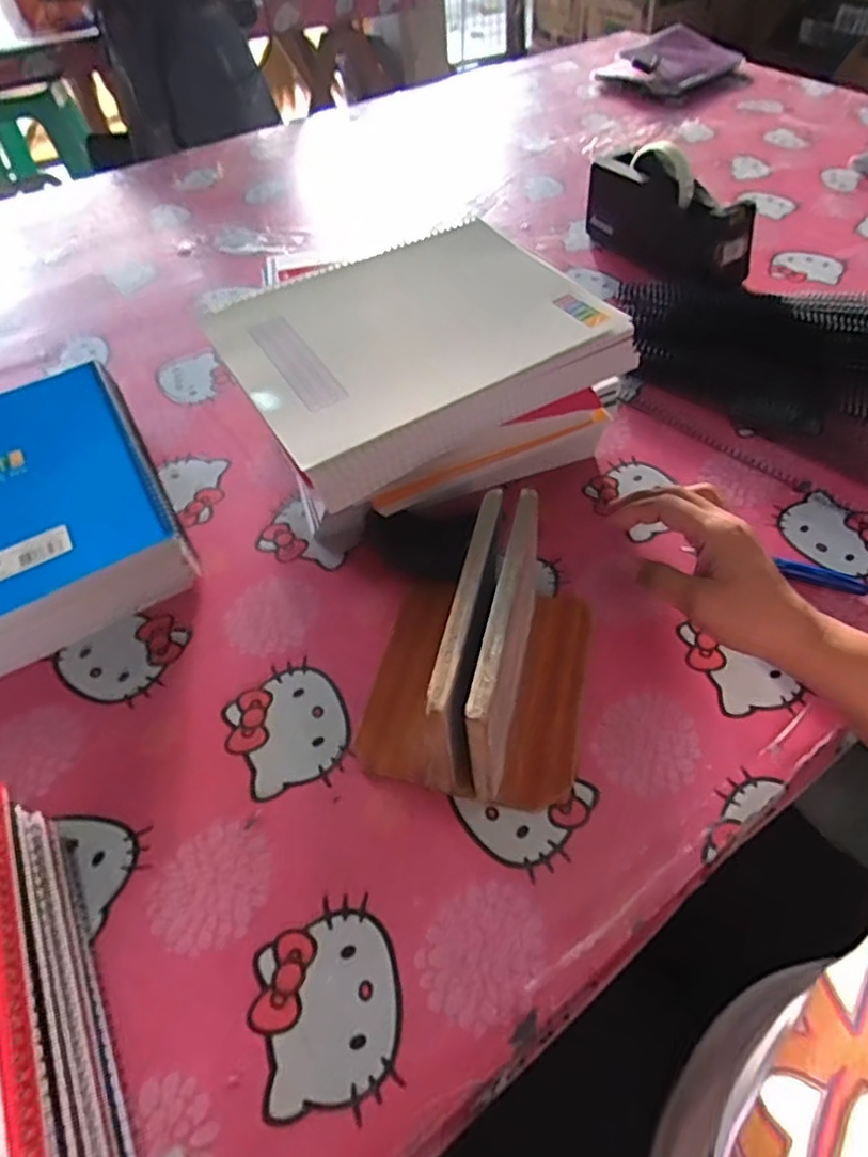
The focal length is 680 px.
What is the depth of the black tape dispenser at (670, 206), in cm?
77.4
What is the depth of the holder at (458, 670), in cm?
41.3
